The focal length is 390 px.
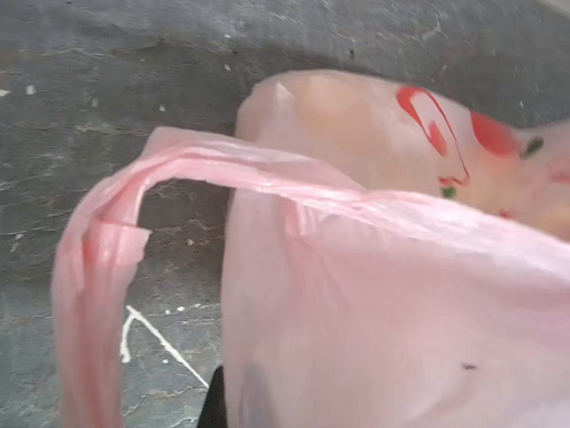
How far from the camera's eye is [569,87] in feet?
1.641

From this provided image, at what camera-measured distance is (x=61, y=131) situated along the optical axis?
0.645 ft

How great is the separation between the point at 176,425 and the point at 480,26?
461 millimetres

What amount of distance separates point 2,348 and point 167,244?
8.8 cm

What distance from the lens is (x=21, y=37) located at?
19.4 cm

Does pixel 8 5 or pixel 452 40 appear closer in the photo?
pixel 8 5

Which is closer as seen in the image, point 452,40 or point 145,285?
point 145,285

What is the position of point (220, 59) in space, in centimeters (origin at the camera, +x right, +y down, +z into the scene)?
(-4.6, -10.1, 25.8)

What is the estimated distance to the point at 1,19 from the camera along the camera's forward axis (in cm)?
19.0

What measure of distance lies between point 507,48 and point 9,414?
0.534m

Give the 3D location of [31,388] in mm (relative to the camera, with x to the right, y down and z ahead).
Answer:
(-117, 74, 172)

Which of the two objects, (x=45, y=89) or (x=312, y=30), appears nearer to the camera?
(x=45, y=89)

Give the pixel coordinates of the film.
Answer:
(434, 323)

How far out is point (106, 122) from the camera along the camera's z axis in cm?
21.0

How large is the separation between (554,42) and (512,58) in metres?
0.108

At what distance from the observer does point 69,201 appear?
19.3 centimetres

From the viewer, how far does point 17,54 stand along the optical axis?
0.629 feet

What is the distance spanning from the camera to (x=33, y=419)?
0.559 ft
